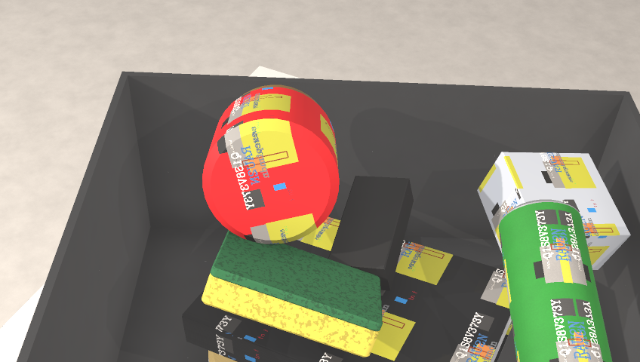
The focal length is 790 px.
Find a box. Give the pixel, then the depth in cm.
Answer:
(373, 226), 56.3 cm

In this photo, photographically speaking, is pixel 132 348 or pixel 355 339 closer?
pixel 355 339

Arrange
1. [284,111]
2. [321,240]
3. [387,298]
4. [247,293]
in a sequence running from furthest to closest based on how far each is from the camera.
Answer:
[321,240] → [387,298] → [284,111] → [247,293]

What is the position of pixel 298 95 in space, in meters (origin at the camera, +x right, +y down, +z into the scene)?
(-0.015, -0.060, 0.549)

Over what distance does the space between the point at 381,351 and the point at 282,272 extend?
8.7cm

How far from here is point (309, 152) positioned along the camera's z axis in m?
0.49

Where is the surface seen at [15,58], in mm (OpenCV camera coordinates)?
(-889, -358, 2295)

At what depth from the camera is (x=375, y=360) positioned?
1.680 ft

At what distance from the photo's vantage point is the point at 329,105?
2.061 feet

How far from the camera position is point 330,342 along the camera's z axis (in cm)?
48.2

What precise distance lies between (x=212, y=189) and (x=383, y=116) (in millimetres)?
187

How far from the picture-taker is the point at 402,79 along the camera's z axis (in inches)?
90.06

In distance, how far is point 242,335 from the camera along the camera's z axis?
0.53 meters

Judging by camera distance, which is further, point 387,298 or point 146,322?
point 146,322

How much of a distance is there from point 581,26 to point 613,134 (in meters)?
2.06

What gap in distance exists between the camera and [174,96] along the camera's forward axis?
0.62 metres

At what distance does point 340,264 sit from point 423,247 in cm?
8.7

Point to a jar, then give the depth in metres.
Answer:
(272, 166), 0.497 metres

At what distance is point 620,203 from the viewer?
2.026ft
